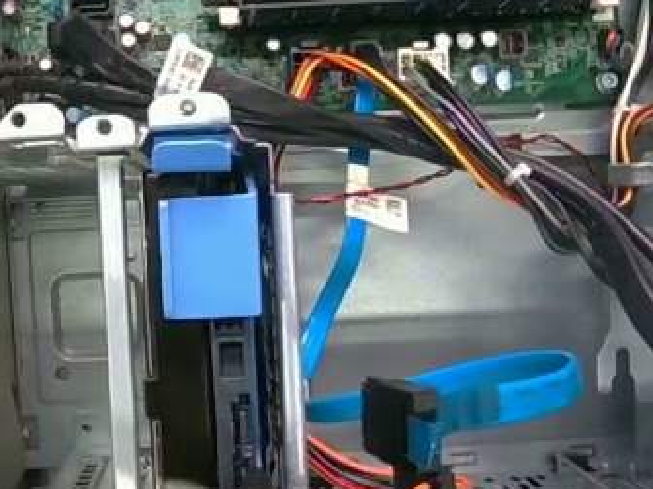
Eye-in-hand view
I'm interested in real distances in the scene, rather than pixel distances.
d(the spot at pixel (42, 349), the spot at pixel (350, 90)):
162 mm
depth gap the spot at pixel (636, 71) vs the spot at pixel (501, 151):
54 mm
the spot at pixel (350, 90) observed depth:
300 mm
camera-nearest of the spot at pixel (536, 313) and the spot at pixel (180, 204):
The spot at pixel (180, 204)
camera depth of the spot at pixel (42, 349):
307 mm
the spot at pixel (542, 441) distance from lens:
346 mm
